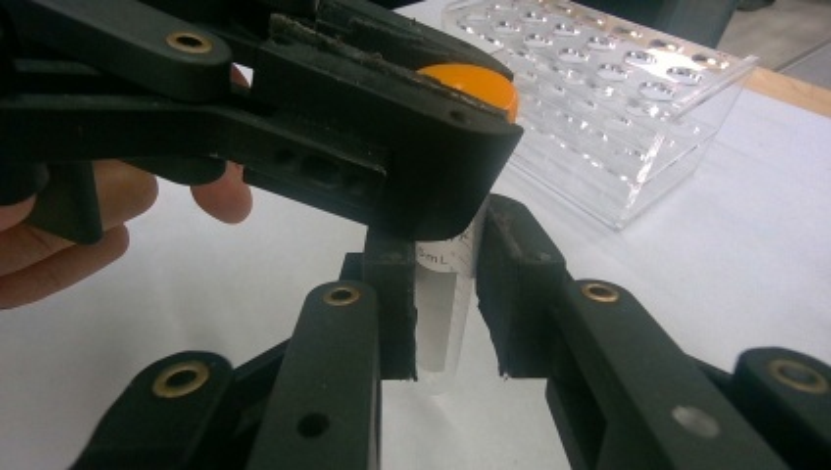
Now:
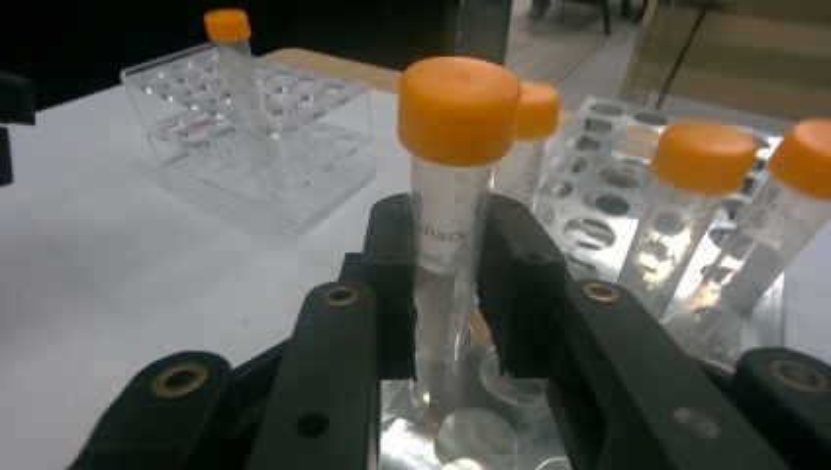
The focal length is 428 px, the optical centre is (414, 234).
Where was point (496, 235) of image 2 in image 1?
on the gripper
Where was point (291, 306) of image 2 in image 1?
hidden
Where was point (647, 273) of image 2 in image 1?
out of view
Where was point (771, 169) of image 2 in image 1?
out of view
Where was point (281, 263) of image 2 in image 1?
[599, 264]
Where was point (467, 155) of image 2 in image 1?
moved
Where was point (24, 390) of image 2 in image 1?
hidden
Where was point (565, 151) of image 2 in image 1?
out of view
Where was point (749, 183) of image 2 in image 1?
out of view
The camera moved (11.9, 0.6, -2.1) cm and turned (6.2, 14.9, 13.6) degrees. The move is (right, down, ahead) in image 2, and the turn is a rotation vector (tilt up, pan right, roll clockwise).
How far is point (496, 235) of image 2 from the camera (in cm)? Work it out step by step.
Match in image 1: it moves with the camera, so can't triangulate
Depth ≈ 8.6 cm
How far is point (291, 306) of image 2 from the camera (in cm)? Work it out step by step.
Match in image 1: hidden, so can't triangulate
Depth ≈ 22.9 cm
